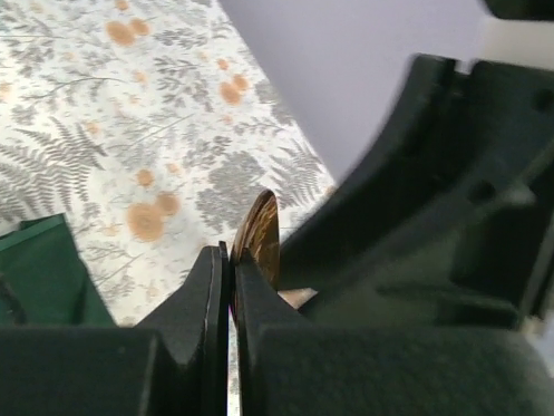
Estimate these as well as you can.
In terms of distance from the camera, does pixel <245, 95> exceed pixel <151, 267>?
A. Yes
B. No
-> A. Yes
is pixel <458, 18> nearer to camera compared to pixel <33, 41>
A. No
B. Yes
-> A. No
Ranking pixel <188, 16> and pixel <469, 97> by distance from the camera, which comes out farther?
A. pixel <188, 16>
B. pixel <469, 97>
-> A. pixel <188, 16>
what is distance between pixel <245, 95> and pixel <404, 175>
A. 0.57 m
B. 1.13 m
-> A. 0.57 m
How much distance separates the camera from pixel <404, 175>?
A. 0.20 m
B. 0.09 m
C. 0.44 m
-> A. 0.20 m
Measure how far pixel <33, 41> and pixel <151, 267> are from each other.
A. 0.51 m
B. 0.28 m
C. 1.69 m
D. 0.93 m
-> B. 0.28 m
